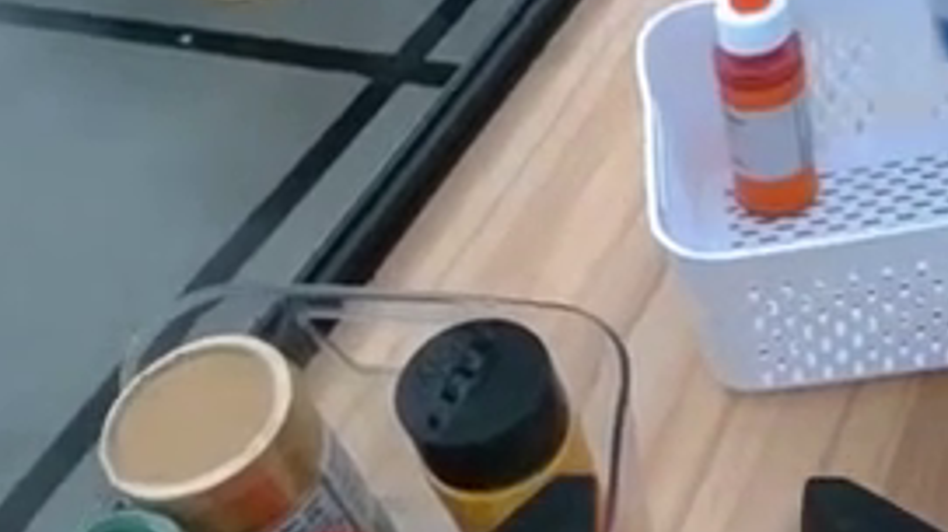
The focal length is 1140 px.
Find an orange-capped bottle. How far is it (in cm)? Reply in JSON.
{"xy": [767, 78], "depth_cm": 43.0}
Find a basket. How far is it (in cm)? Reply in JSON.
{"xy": [946, 190], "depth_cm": 47.3}
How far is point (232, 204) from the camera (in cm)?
196.8
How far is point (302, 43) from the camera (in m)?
2.259
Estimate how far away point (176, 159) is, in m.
2.097
